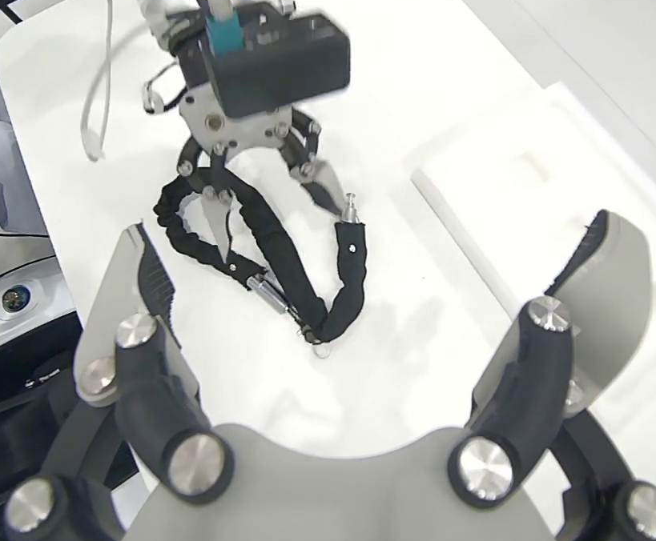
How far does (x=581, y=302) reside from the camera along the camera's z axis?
0.081 meters

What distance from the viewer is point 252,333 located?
42.1 centimetres

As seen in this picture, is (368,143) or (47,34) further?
(47,34)

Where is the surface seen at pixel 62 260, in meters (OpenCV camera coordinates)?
(-0.301, -0.011, 0.445)

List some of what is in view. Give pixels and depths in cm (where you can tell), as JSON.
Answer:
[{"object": "silver pin", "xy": [352, 208]}, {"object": "silver cylinder", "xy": [265, 292], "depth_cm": 40.4}, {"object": "white foam tray", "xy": [577, 195], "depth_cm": 38.2}, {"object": "chain", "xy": [336, 302]}]

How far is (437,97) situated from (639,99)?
42.36 inches

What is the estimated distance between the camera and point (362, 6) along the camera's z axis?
0.472m

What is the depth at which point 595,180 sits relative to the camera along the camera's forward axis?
0.381 metres

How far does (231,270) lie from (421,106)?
0.297m

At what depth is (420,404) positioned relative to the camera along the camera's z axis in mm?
398

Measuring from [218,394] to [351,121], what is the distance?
33.7cm

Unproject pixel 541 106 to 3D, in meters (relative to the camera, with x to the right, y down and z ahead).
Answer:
(0.244, -0.185, 0.394)

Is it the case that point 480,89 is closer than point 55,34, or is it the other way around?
point 480,89

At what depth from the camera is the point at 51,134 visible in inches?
18.55

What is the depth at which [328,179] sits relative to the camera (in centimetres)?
30.7

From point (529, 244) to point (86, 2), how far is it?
2.224 ft

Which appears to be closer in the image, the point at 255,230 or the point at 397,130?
the point at 255,230

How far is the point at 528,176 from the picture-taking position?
1.282 ft
